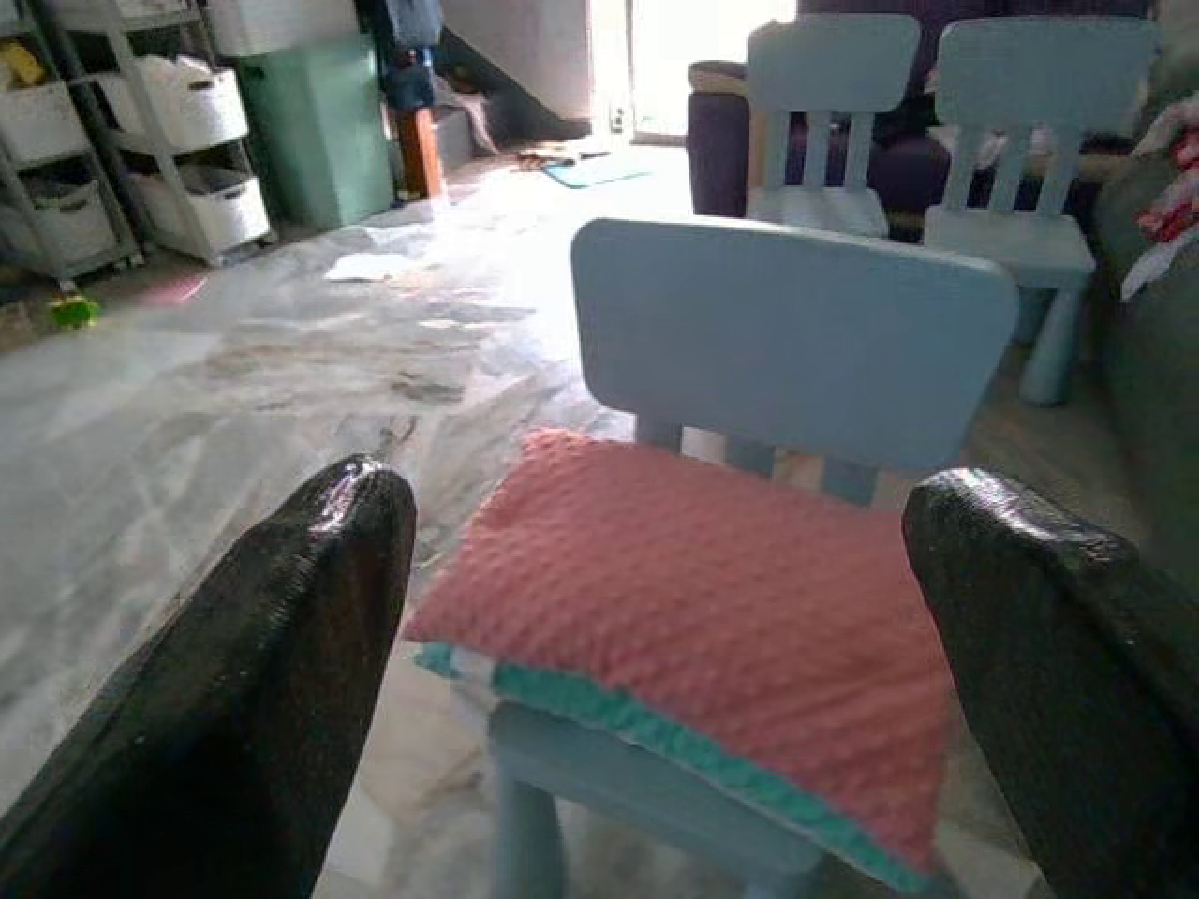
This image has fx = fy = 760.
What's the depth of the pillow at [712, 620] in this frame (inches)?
21.4 inches, roughly.
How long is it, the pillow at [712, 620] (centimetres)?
close to 41.2 centimetres
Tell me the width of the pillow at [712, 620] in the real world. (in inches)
It measures about 9.5 inches.
